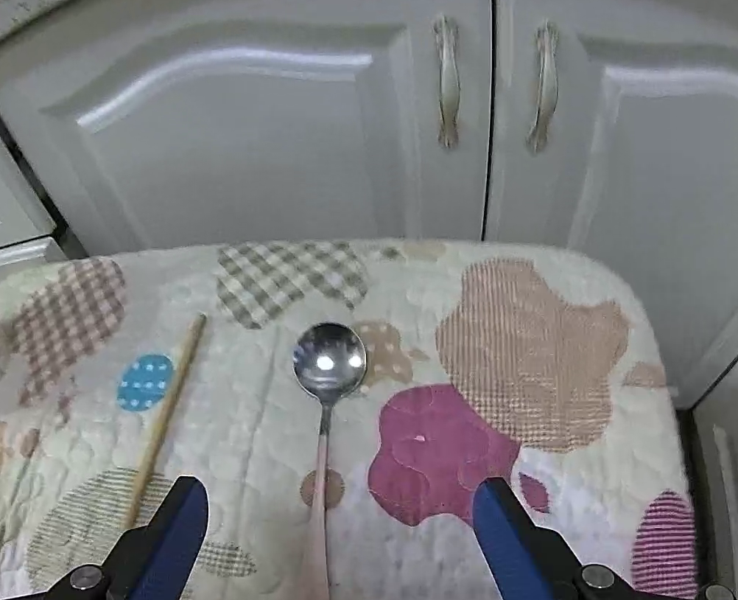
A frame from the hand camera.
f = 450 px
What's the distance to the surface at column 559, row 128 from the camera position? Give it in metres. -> ~0.327m.
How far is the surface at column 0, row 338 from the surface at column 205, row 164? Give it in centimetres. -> ~23.4cm.
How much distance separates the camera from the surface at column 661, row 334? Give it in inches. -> ~20.3in.
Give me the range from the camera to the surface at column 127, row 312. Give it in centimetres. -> ~29.4cm.
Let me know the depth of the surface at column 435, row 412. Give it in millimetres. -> ~226mm.
